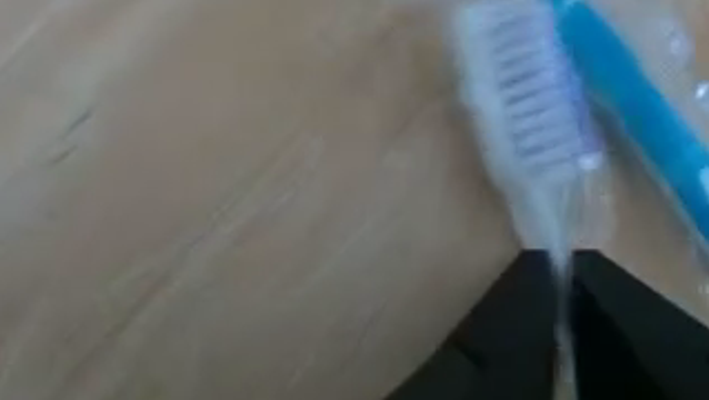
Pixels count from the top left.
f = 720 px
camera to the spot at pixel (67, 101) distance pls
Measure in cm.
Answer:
The z-distance from the camera to the spot at pixel (67, 101) is 8.1 centimetres.
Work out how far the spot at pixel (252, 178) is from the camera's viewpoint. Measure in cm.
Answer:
The depth of the spot at pixel (252, 178) is 8.4 centimetres.
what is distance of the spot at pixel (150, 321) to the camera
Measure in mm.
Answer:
The spot at pixel (150, 321) has a depth from the camera of 79 millimetres.
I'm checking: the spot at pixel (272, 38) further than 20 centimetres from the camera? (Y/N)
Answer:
N
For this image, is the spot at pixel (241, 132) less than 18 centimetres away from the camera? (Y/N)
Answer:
Y
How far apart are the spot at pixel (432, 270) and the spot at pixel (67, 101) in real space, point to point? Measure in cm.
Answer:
From the spot at pixel (432, 270) to the spot at pixel (67, 101) it is 4.4 centimetres.
